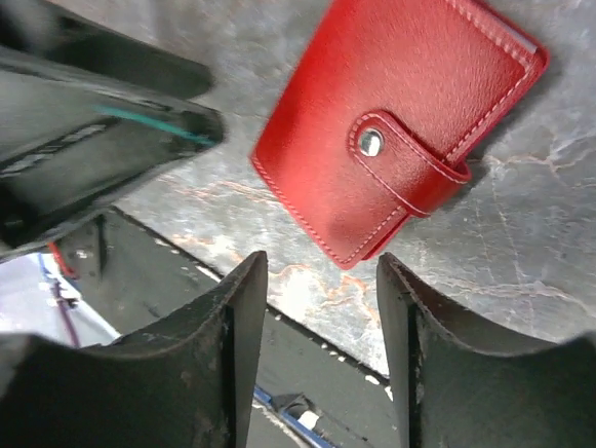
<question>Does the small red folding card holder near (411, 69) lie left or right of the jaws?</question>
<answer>It's right for the small red folding card holder near (411, 69).</answer>
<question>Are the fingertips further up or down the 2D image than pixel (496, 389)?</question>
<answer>In the 2D image, the fingertips appear further up.</answer>
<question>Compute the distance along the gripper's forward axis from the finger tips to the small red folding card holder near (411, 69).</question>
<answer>The small red folding card holder near (411, 69): 1.6 inches.</answer>
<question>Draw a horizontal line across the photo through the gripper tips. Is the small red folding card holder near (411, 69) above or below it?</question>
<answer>The small red folding card holder near (411, 69) appears above the gripper tips in the photo.</answer>
